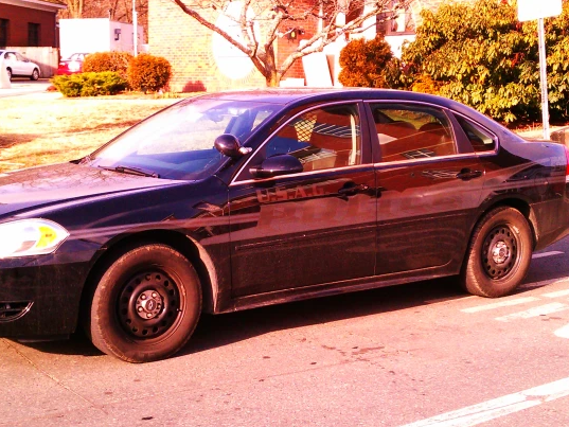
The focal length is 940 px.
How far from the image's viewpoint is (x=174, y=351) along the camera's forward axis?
590 centimetres

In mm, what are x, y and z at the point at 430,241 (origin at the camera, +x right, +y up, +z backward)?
(1085, -205, -7011)

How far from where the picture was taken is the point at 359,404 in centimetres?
512

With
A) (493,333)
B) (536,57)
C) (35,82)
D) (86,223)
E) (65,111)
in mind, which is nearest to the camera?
(86,223)

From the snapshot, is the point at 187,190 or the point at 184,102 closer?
the point at 187,190

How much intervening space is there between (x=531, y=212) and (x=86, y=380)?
13.1 ft

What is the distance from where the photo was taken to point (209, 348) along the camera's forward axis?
6.21m

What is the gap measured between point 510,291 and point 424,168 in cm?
144

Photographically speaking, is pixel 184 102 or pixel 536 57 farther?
pixel 536 57

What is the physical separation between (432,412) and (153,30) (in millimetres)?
24729

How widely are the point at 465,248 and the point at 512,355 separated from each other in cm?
141

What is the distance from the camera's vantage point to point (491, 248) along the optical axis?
7.48 meters

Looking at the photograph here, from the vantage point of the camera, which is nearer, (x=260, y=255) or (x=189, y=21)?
(x=260, y=255)

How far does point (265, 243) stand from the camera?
6.13 meters

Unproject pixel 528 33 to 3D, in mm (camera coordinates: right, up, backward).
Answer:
(3943, 2914, -15315)

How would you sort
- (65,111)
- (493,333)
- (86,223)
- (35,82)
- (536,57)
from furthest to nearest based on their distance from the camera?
(35,82)
(65,111)
(536,57)
(493,333)
(86,223)

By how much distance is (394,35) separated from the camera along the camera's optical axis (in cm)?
2391

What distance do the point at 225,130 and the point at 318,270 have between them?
1193 millimetres

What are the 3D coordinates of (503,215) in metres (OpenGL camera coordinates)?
(1.74, -0.02, -7.49)

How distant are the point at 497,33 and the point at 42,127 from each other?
779 centimetres

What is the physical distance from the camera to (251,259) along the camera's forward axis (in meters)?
6.09

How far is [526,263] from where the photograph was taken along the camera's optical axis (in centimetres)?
767

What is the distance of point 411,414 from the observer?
16.3 ft
